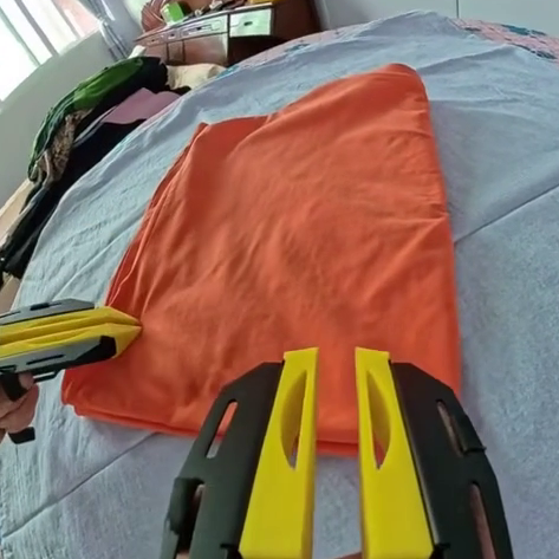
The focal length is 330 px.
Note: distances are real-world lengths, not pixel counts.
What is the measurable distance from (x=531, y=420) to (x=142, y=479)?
0.791 ft

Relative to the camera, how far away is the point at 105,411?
21.0 cm

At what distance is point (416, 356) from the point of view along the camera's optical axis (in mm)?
159

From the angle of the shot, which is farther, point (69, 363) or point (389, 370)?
point (69, 363)

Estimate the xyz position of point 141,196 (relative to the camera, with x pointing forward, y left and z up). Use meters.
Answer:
(0.391, 0.167, 0.105)

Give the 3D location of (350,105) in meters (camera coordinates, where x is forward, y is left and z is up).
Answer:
(0.304, -0.061, 0.172)

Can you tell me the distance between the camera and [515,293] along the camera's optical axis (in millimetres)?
169

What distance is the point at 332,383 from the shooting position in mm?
166

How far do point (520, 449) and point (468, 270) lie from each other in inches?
4.48

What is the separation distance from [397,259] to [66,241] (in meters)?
0.429

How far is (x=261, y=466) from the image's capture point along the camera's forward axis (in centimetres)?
6.9

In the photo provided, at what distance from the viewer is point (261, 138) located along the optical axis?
32.9 centimetres

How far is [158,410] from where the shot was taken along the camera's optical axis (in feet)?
0.635

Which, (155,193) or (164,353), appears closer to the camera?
(164,353)

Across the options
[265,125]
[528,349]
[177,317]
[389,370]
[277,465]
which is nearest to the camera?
[277,465]

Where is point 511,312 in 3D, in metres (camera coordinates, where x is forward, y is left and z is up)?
(0.163, -0.134, -0.013)

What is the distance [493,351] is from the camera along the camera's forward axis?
154 millimetres

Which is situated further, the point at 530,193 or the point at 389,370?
the point at 530,193

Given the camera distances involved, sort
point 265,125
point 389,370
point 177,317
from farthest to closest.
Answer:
point 265,125 > point 177,317 > point 389,370

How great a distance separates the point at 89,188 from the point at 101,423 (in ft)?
1.240

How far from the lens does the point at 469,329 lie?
0.548 ft

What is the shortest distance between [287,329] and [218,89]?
456mm
